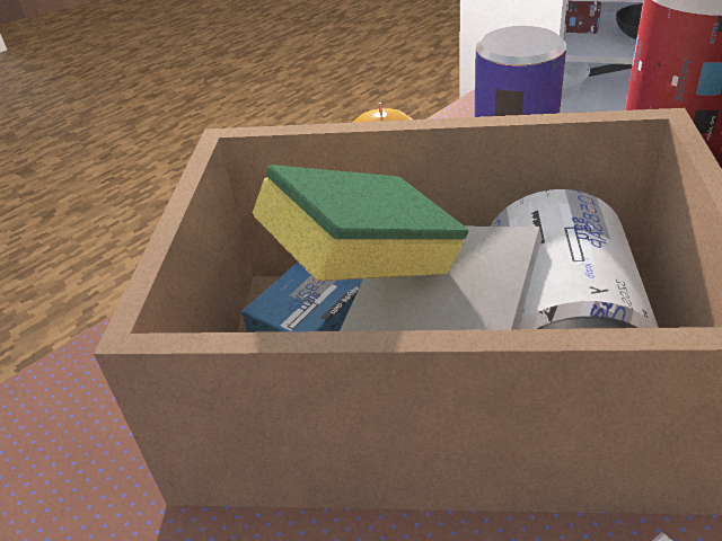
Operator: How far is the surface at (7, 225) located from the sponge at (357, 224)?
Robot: 72.5 inches
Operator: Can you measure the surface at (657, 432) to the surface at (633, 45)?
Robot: 63.4 inches
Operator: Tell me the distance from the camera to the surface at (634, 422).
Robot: 12.1 inches
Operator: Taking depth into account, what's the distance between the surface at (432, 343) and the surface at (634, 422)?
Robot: 3.9 inches
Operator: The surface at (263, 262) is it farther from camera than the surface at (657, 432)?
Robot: Yes
